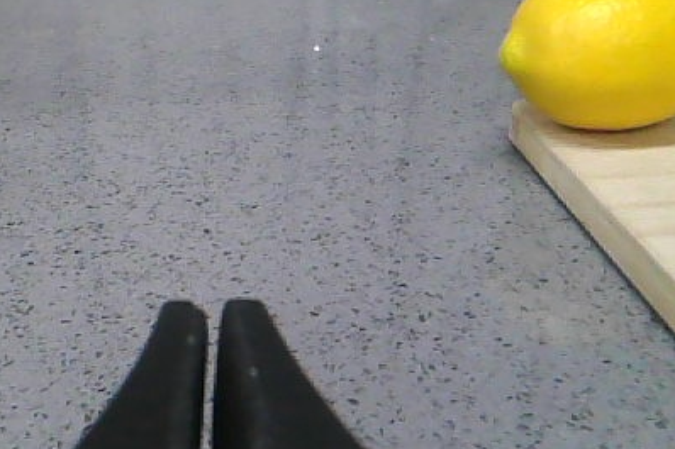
Q: From the tips of the fingers, how far forward along the approach axis is the lemon seen at (614, 46)?
A: 7.7 inches
Q: In the photo, does the lemon seen at (614, 46) appear to the left of the hand?
A: no
